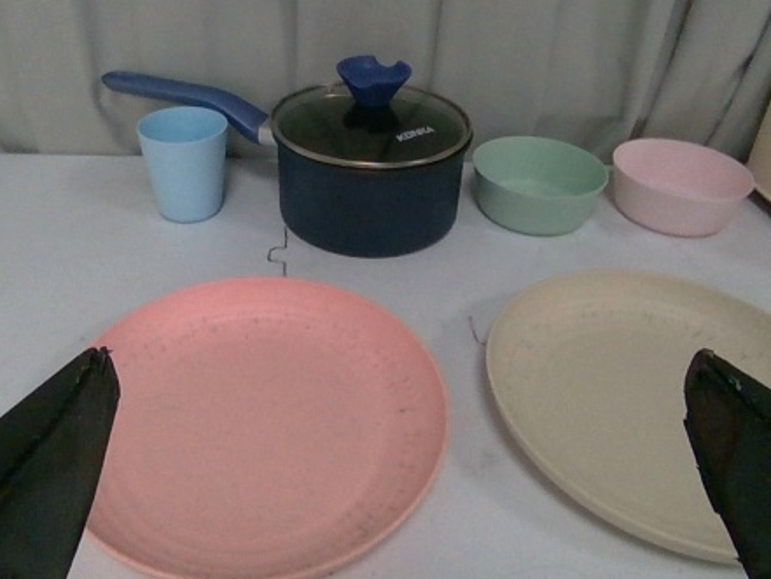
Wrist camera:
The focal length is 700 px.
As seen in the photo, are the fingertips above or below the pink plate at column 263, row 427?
above

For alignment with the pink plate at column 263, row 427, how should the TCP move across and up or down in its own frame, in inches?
1.7 in left; 10.0 in down

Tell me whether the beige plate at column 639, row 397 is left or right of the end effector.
right

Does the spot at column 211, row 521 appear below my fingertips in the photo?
yes

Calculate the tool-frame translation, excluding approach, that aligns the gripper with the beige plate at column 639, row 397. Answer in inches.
7.6 in right; 10.1 in down

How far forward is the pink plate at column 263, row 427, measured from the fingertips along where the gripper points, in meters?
roughly 0.219 m

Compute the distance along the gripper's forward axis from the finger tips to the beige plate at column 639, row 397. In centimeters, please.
roughly 24.4 cm

